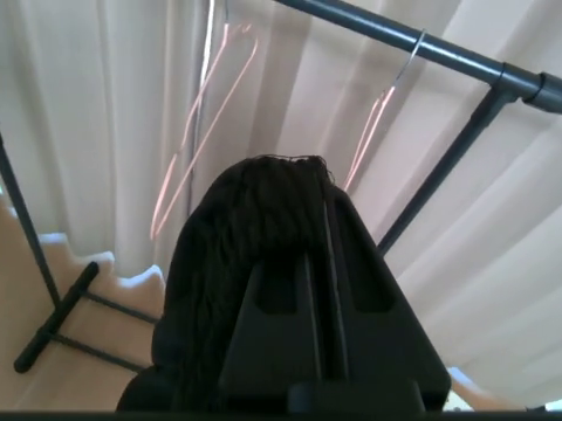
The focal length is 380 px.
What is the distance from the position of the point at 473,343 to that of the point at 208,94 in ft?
3.71

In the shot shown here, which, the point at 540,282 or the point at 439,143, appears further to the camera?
the point at 540,282

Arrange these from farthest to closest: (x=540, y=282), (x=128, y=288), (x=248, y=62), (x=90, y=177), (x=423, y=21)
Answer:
(x=128, y=288), (x=90, y=177), (x=540, y=282), (x=248, y=62), (x=423, y=21)

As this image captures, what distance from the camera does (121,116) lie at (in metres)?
0.94

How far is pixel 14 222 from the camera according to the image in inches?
58.29

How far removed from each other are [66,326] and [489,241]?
1329mm

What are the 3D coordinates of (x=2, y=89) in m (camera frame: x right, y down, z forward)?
(-0.758, -0.331, 1.026)

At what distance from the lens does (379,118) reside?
30.53 inches

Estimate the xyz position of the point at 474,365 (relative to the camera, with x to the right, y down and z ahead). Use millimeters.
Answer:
(696, 557, 1346)

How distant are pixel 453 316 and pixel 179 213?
88.8 cm

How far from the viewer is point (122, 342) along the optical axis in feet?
4.23

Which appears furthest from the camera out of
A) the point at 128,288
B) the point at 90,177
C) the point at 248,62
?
the point at 128,288

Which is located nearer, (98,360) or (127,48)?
(127,48)

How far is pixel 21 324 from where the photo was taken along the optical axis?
1.25 m

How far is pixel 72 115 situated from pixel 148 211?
36.1 cm

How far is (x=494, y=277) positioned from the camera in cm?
99.1

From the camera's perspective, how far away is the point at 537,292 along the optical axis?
3.226 ft

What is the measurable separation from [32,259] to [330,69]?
1.30m

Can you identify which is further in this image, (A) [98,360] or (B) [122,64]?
(A) [98,360]

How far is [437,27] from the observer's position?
2.049 feet

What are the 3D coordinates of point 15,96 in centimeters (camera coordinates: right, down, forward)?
(-72.8, -31.4, 103.4)

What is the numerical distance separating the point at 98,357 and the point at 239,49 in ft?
3.52

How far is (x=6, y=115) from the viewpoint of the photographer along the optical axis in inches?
42.95
